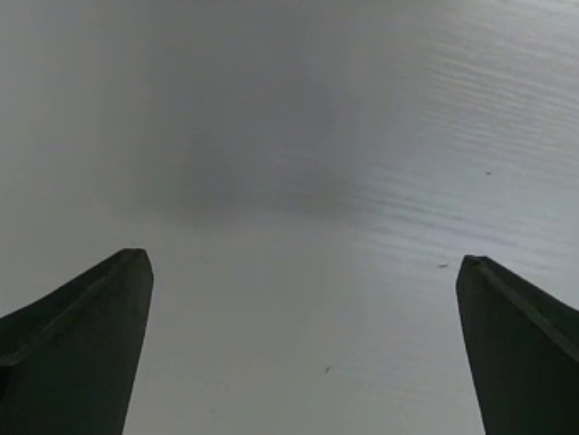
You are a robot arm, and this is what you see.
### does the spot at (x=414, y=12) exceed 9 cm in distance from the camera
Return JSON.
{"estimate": true}

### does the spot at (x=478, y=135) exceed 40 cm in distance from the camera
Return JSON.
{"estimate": false}

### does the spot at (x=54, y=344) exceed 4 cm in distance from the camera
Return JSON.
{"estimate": true}

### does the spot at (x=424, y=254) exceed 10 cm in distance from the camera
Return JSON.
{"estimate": true}

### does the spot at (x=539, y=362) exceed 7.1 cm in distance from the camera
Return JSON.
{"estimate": true}

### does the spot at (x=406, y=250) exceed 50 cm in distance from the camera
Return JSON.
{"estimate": false}

